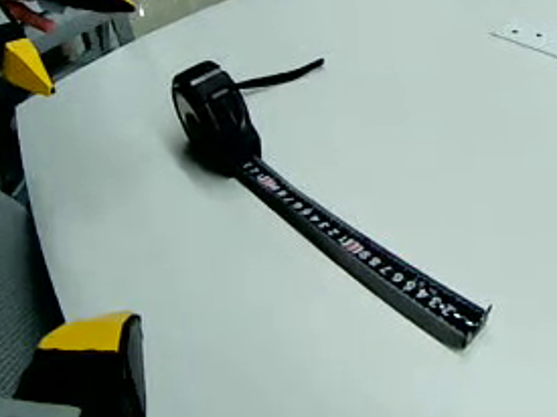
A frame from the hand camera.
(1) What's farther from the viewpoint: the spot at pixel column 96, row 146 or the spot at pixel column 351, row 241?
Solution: the spot at pixel column 96, row 146
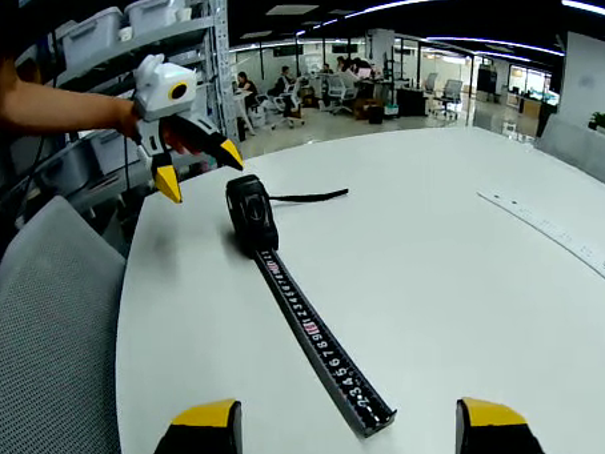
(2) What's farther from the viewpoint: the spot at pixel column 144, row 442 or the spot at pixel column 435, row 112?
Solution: the spot at pixel column 435, row 112
